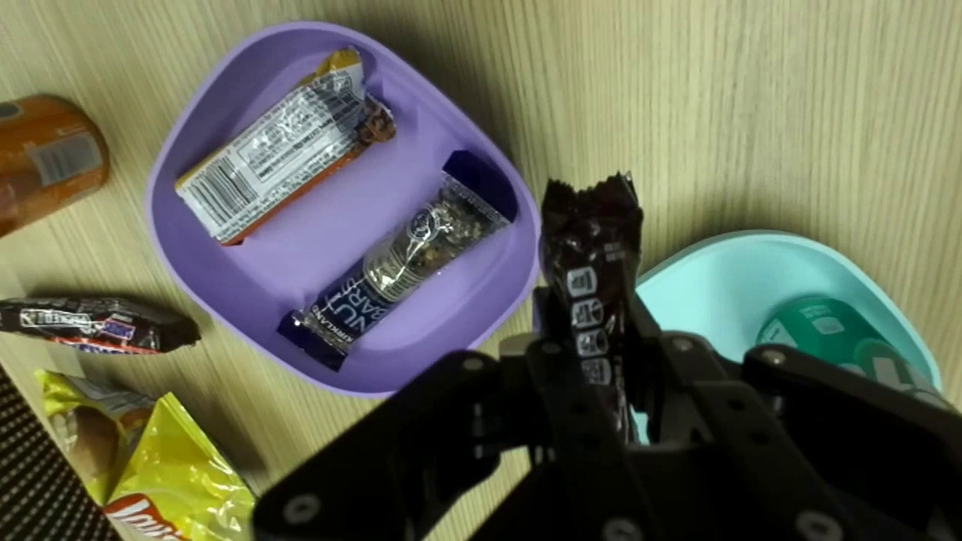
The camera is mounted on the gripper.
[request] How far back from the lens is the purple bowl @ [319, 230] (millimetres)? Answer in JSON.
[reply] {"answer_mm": 311}
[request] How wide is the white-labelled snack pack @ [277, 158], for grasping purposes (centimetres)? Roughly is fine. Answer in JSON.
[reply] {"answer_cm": 4}
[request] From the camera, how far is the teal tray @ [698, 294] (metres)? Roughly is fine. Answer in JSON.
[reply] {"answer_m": 0.31}
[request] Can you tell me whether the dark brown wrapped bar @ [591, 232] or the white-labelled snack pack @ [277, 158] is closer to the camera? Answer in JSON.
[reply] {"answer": "dark brown wrapped bar"}
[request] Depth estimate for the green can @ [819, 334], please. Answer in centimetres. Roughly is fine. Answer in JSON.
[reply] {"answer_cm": 27}
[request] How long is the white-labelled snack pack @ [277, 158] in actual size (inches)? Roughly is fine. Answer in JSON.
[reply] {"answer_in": 4}
